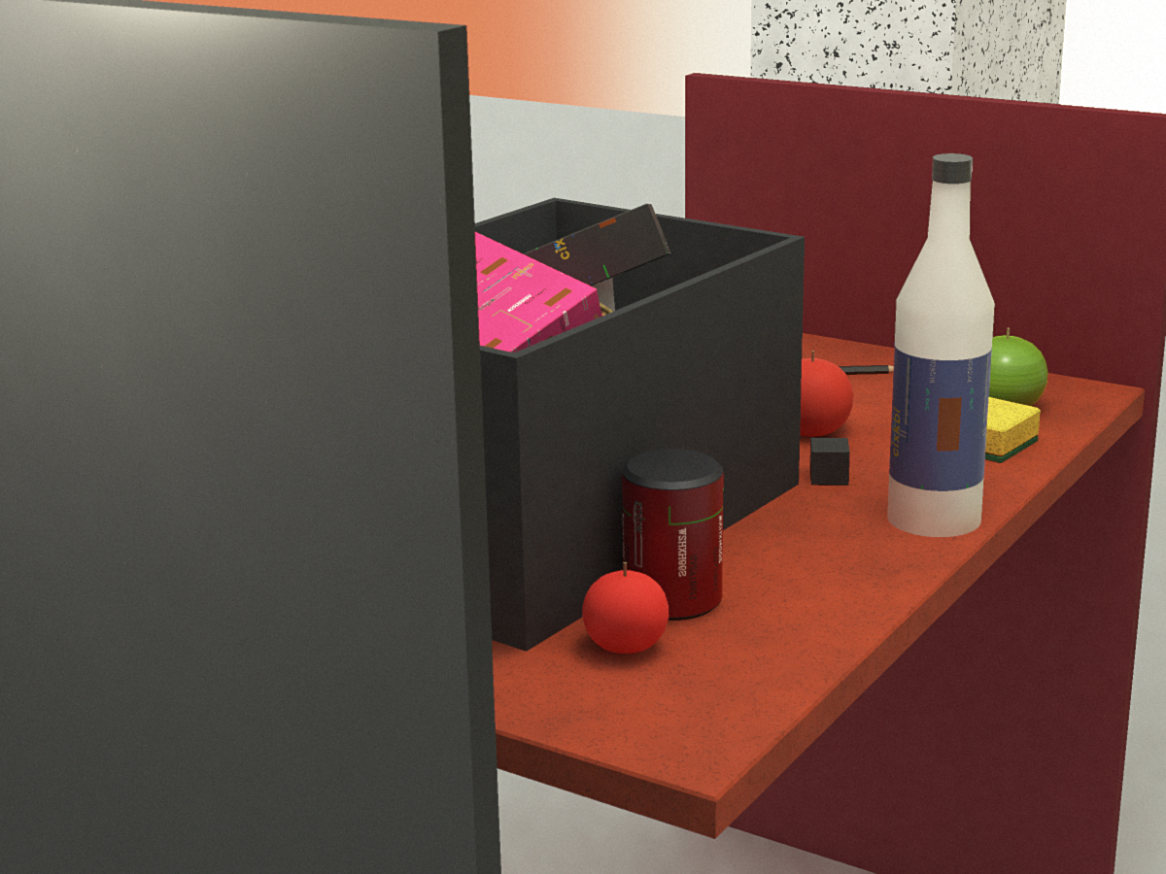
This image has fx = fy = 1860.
Relative to the camera, the can at [675, 526] sits at a depth of 4ft.
Relative to the camera, the block at [829, 461] sits at a depth of 5ft.
Relative to the camera, the spot at [567, 213] sits at a depth of 5ft.
Relative to the camera, the bottle at [942, 371] sits at a depth of 5ft.
